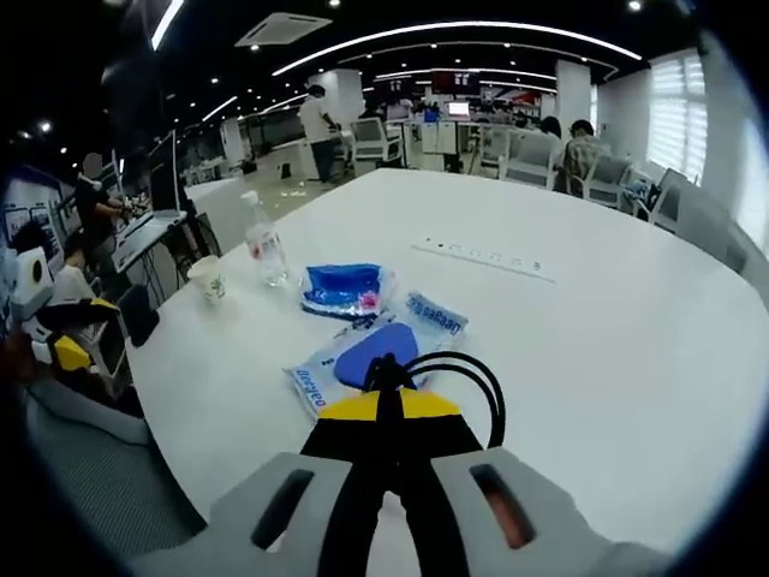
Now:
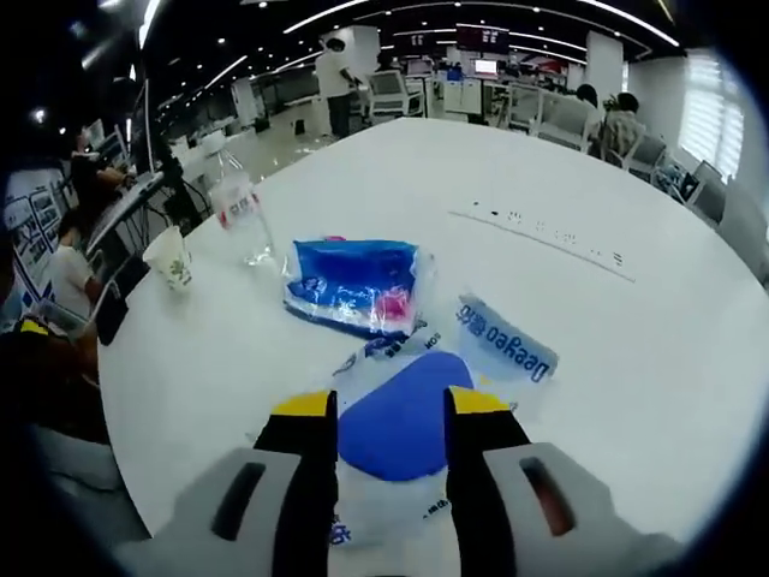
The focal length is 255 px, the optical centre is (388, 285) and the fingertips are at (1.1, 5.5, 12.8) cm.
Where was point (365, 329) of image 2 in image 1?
[351, 315]
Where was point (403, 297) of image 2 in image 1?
[374, 295]
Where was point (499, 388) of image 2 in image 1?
[430, 339]
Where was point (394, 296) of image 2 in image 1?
[369, 295]
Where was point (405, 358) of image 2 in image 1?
[375, 328]
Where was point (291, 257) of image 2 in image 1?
[304, 277]
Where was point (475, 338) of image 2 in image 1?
[417, 315]
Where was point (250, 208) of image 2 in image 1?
[275, 245]
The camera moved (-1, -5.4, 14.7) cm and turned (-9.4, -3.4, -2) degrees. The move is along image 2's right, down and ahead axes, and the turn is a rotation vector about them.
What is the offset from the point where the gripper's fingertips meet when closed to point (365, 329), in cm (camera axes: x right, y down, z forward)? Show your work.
Match in image 1: (351, 315)
Lens distortion: small
Corrected for the turn = (351, 315) rotated by (9.4, 3.4, 2) degrees = (366, 272)
Shift in y = 272 − 329 = -57 px
Pixels from centre = 272 − 285 = -13 px
Depth = (focal length × move down − pixels from centre × move ahead) ÷ shift = (255 × (-5.4) − (-13) × 14.7) ÷ (-57) = (-1377 − (-191.1)) ÷ (-57) = -1185.9 ÷ (-57) = 20.8 cm
Right of the camera = (x − centre x) × depth ÷ focal length = (365 − 388) × 20.8 ÷ 255 = -1.9 cm
Down from the camera = (y − centre y) × depth ÷ focal length = (329 − 285) × 20.8 ÷ 255 = 3.6 cm
Offset = (right, down, depth) − fingertips = (-1.9, 3.6, 20.8) − (1.1, 5.5, 12.8) = (-3.0, -1.9, 8.0) cm
If I closed now, would that point be between the fingertips? no
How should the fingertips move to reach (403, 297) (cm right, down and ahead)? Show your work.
Match in image 1: (374, 295)
Lens distortion: small
Corrected for the turn = (374, 295) rotated by (9.4, 3.4, 2) degrees = (390, 253)
Shift in y = 253 − 297 = -44 px
Pixels from centre = 253 − 285 = -32 px
Depth = (focal length × move down − pixels from centre × move ahead) ÷ shift = (255 × (-5.4) − (-32) × 14.7) ÷ (-44) = (-1377 − (-470.4)) ÷ (-44) = -906.6 ÷ (-44) = 20.6 cm
Right of the camera = (x − centre x) × depth ÷ focal length = (403 − 388) × 20.6 ÷ 255 = 1.2 cm
Down from the camera = (y − centre y) × depth ÷ focal length = (297 − 285) × 20.6 ÷ 255 = 1.0 cm
Offset = (right, down, depth) − fingertips = (1.2, 1.0, 20.6) − (1.1, 5.5, 12.8) = (0.1, -4.5, 7.8) cm
If I closed now, would that point be between the fingertips? no
